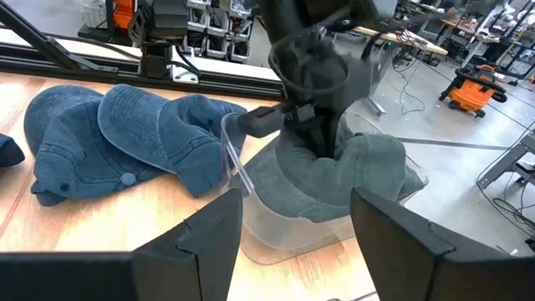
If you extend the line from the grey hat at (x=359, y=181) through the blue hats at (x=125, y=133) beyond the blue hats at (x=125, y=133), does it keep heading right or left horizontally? left
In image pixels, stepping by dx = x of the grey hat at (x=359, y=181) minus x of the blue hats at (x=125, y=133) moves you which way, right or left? right
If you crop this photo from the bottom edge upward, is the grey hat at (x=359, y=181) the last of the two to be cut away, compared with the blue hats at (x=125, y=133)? no
